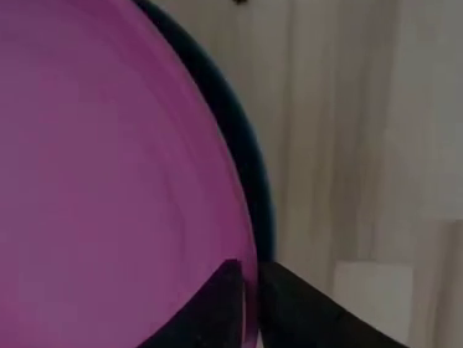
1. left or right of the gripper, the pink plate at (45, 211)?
left
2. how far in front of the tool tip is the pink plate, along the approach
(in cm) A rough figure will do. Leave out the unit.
4
